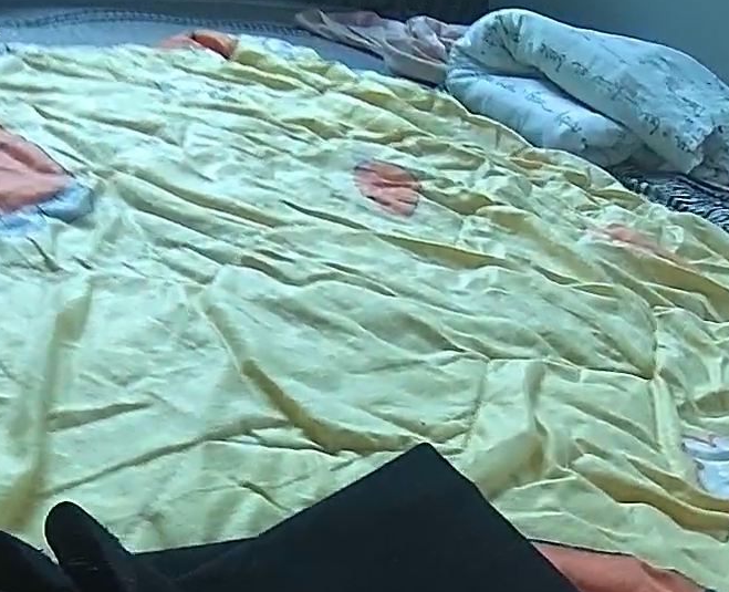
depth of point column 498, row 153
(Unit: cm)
73cm.
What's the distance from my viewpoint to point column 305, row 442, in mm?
288mm.
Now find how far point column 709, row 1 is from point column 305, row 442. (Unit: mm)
1846mm.
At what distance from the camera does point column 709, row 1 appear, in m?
1.74m.
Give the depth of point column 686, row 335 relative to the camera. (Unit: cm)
46cm.
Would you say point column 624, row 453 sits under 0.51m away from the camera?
Yes.
